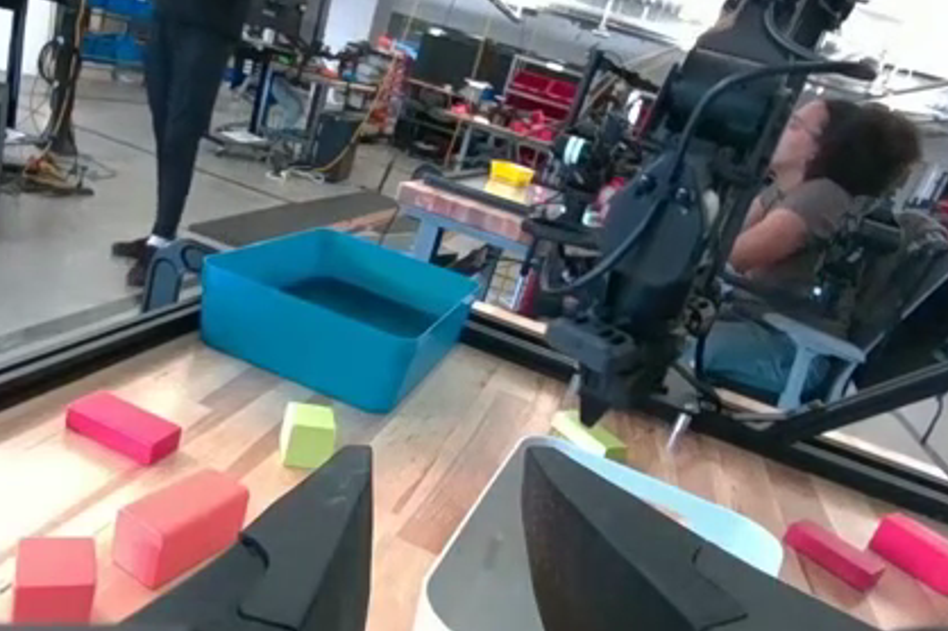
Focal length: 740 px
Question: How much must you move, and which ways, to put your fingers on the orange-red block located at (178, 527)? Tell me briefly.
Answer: It's 11.0 cm left, 13.4 cm down and 19.4 cm forward.

